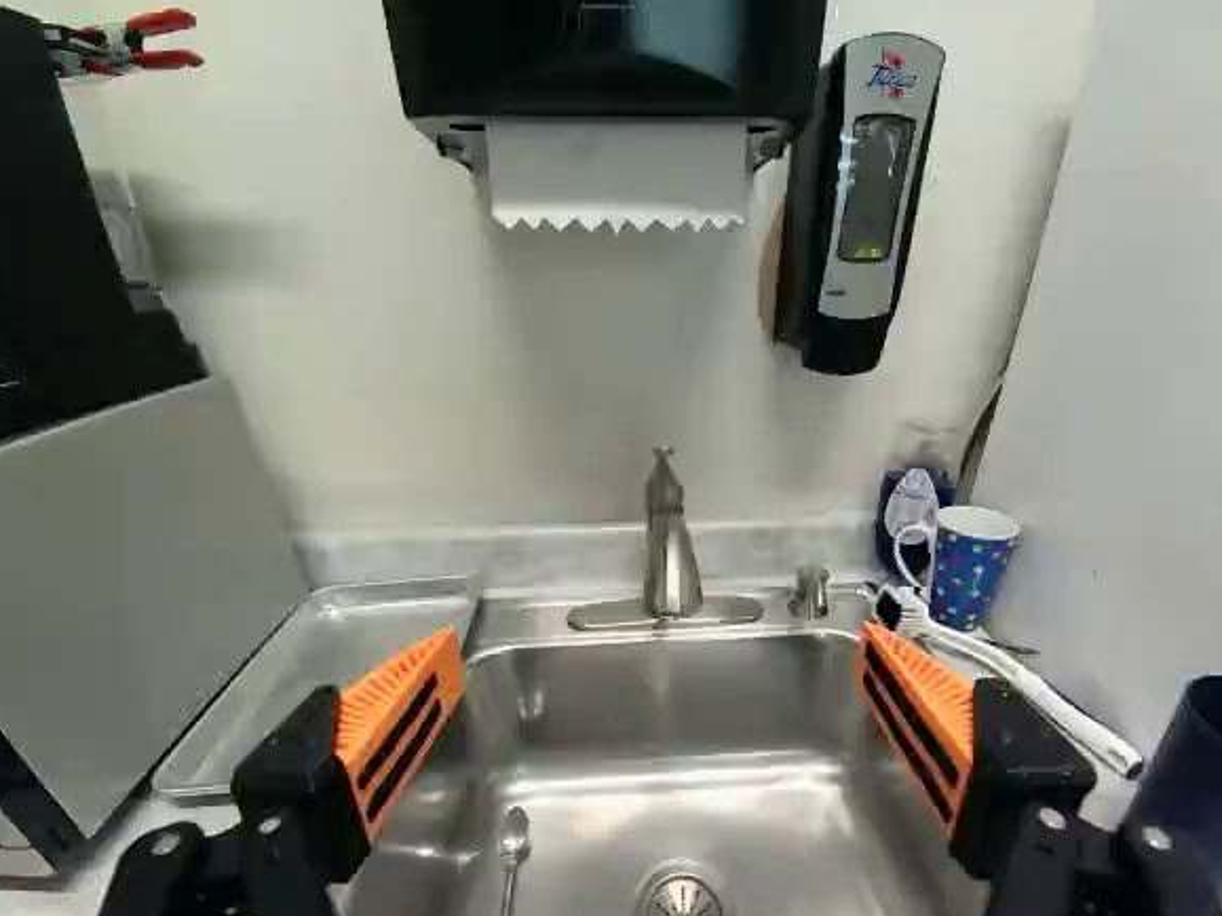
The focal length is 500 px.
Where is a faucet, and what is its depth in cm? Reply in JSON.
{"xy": [670, 556], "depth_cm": 43.1}
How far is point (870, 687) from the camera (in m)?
0.172
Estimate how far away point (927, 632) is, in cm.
60.9
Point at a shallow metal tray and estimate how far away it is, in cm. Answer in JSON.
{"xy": [342, 630], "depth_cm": 66.3}
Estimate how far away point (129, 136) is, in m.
0.491
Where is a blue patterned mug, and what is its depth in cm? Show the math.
Location: (976, 539)
Edge pixels: (929, 601), (972, 507)
Span in pixels = √((972 − 929)² + (601 − 507)²) = 103 px
Physical span ≈ 12.9 cm
Distance from the camera = focal length × physical span / span in pixels = 500 × 12.9 / 103 = 62.6 cm
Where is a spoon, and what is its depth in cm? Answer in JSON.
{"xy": [516, 841], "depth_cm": 60.2}
